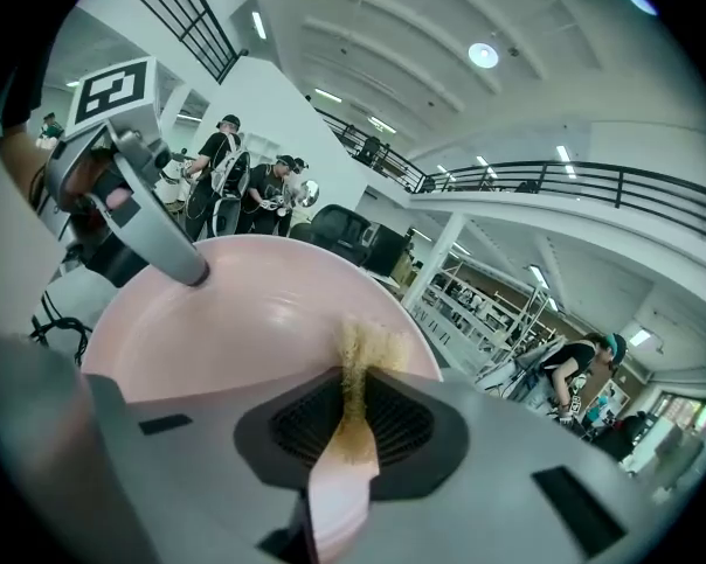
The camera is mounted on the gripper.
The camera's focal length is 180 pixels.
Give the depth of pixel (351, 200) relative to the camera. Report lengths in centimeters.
358.1 centimeters.
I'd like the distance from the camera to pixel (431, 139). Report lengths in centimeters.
495.3 centimeters.
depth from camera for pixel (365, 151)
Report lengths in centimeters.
442.1 centimeters.
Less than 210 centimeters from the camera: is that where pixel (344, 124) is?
No.
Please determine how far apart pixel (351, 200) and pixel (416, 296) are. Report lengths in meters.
2.506 meters.
